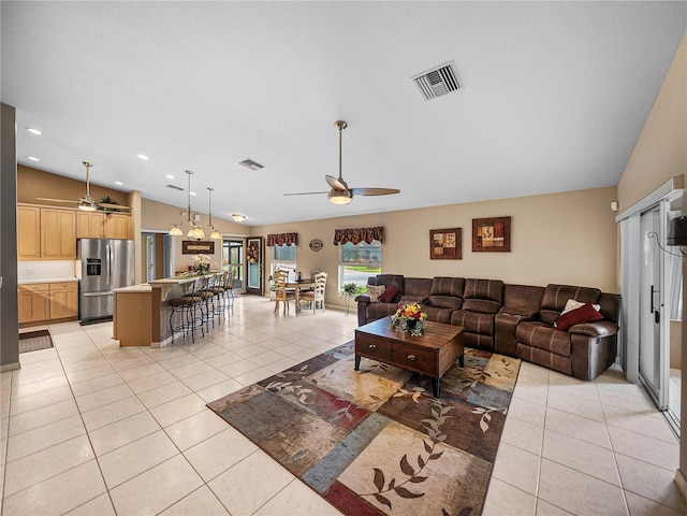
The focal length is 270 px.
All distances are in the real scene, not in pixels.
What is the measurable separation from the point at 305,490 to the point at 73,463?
1688 mm

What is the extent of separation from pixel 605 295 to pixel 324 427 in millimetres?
4141

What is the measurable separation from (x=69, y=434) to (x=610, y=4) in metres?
4.80

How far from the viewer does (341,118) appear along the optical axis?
2.82 m

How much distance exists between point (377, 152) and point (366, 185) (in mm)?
1151

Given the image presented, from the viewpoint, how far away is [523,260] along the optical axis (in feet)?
15.4

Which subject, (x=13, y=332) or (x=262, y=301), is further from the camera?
(x=262, y=301)

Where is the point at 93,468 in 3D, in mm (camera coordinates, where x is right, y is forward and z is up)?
(-1741, 1868, -1464)

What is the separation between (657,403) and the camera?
258cm

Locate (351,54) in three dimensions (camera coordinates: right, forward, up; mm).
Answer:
(60, 1986, 1509)

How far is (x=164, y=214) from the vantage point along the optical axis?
299 inches

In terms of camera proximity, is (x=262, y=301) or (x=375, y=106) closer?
(x=375, y=106)

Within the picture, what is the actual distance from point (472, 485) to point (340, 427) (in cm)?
104

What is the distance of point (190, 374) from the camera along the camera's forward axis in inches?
130

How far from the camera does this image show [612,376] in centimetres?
323

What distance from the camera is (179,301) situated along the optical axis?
4445 millimetres

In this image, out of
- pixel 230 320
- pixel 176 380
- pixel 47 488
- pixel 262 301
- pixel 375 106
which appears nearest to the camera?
pixel 47 488

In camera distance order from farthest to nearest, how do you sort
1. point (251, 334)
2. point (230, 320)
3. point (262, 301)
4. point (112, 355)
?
point (262, 301)
point (230, 320)
point (251, 334)
point (112, 355)

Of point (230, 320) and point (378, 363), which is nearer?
point (378, 363)

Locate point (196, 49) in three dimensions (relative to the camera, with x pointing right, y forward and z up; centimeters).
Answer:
(-113, 207, 161)

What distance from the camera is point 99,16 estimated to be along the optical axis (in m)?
1.87

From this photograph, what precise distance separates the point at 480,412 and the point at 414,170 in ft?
10.2

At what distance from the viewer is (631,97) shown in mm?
2209
